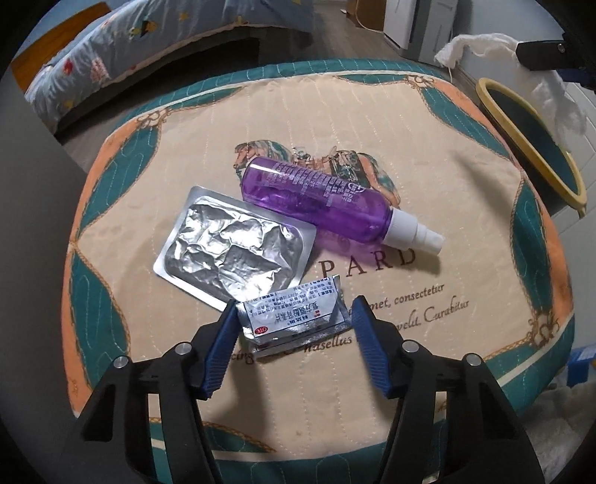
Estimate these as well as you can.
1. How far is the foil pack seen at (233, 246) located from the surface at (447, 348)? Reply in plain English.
The real-world distance between the foil pack seen at (233, 246) and the surface at (447, 348) is approximately 14.5 cm.
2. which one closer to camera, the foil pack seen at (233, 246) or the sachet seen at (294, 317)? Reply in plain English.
Weighing the foil pack seen at (233, 246) against the sachet seen at (294, 317) for camera distance, the nearer is the sachet.
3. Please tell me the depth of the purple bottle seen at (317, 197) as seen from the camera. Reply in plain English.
In camera coordinates, the purple bottle seen at (317, 197) has a depth of 12.2 cm.
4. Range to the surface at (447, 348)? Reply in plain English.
The estimated depth of the surface at (447, 348) from the camera is 10.7 cm.
